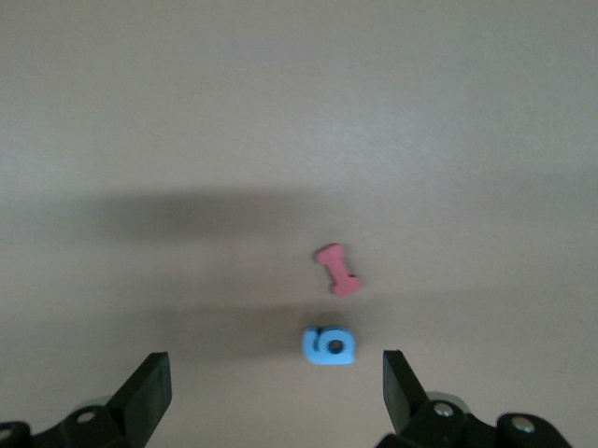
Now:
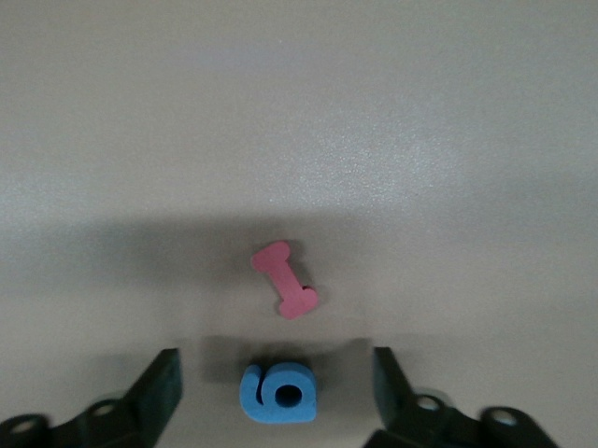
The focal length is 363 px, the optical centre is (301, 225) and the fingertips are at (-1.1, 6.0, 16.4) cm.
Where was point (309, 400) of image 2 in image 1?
[350, 350]
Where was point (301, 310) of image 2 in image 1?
[349, 290]
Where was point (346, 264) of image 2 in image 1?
[381, 255]
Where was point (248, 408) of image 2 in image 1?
[307, 354]
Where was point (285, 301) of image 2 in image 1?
[338, 285]
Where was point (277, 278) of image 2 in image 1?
[333, 269]
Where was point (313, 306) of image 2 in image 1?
[357, 288]
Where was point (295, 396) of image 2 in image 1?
[340, 347]
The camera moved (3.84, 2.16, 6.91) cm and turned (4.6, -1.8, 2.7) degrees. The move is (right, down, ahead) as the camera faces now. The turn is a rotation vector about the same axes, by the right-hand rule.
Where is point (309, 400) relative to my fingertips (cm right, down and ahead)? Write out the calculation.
Match in image 1: (350, 350)
Lens distortion: small
Without the rotation = (350, 350) rotated by (-4.6, 1.8, -2.7) degrees = (370, 381)
Disparity in x = 370 - 309 = 61 px
Pixels from centre = 370 - 301 = 69 px
Depth = (focal length × move right - pixels from centre × move ahead) / disparity = (363 × 3.84 - 69 × 6.91) / 61 = (1393.92 - 476.79) / 61 = 917.13 / 61 = 15.0 cm
Right of the camera = (x - centre x) × depth / focal length = (309 - 301) × 15.0 / 363 = 0.3 cm
Down from the camera = (y - centre y) × depth / focal length = (400 - 225) × 15.0 / 363 = 7.2 cm
From the fingertips = (right, down, depth) - fingertips = (0.3, 7.2, 15.0) - (-1.1, 6.0, 16.4) = (1.4, 1.2, -1.4) cm
Between the fingers? maybe
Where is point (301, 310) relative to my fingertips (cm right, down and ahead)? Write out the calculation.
Match in image 1: (349, 290)
Lens distortion: small
Without the rotation = (349, 290) rotated by (-4.6, 1.8, -2.7) degrees = (365, 318)
Disparity in x = 365 - 301 = 64 px
Pixels from centre = 365 - 301 = 64 px
Depth = (focal length × move right - pixels from centre × move ahead) / disparity = (363 × 3.84 - 64 × 6.91) / 64 = (1393.92 - 442.24) / 64 = 951.68 / 64 = 14.9 cm
Right of the camera = (x - centre x) × depth / focal length = (301 - 301) × 14.9 / 363 = 0.0 cm
Down from the camera = (y - centre y) × depth / focal length = (310 - 225) × 14.9 / 363 = 3.5 cm
From the fingertips = (right, down, depth) - fingertips = (0.0, 3.5, 14.9) - (-1.1, 6.0, 16.4) = (1.1, -2.5, -1.5) cm
Between the fingers? no
